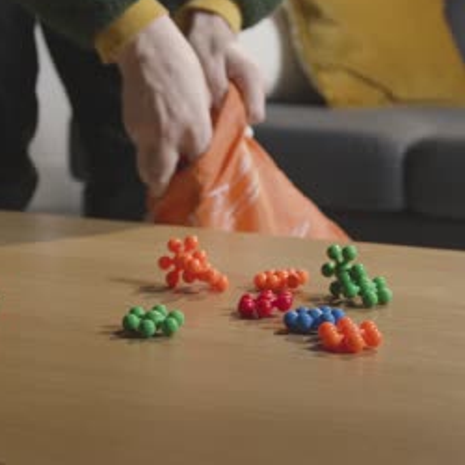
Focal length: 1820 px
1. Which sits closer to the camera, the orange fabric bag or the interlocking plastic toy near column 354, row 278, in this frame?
the interlocking plastic toy
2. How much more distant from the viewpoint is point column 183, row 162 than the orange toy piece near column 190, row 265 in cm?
about 28 centimetres
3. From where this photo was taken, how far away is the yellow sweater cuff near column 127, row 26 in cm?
about 201 centimetres
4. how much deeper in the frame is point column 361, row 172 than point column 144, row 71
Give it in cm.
about 95 centimetres
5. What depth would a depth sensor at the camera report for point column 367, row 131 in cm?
about 297 centimetres
